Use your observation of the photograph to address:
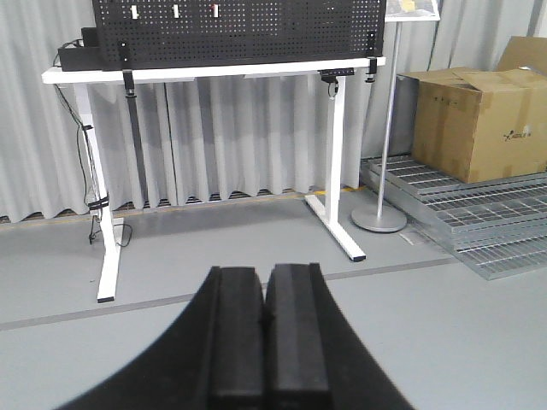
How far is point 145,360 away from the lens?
7.3cm

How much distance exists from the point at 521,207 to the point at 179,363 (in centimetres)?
227.1

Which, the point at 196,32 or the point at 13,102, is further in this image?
the point at 13,102

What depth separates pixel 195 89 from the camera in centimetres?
208.0

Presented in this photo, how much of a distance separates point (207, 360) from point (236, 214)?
7.100 feet

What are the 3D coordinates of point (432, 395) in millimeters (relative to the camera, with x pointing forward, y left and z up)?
(1181, -471, -581)

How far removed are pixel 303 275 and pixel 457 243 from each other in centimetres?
193.3

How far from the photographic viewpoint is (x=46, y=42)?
6.238ft

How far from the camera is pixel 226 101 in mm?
2172

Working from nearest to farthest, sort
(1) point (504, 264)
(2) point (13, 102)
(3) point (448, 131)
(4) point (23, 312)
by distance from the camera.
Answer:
1. (4) point (23, 312)
2. (1) point (504, 264)
3. (2) point (13, 102)
4. (3) point (448, 131)

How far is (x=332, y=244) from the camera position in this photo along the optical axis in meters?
1.94

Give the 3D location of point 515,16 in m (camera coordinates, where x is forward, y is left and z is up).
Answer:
(2.398, -1.432, 0.961)

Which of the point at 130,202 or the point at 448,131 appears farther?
the point at 130,202

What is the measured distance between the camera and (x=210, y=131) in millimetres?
2215

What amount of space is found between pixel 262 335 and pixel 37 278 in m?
1.92

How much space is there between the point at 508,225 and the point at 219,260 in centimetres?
128.5

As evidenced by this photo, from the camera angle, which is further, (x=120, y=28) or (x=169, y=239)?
(x=169, y=239)

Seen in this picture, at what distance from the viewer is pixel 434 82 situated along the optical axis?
7.125ft

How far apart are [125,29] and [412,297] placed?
136.4cm

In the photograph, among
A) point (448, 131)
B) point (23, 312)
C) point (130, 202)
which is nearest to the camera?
point (23, 312)

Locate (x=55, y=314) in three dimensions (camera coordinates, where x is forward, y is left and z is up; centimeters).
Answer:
(152.5, 74.3, -46.1)

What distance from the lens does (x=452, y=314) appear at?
148.6cm

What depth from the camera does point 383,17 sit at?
1.52 meters
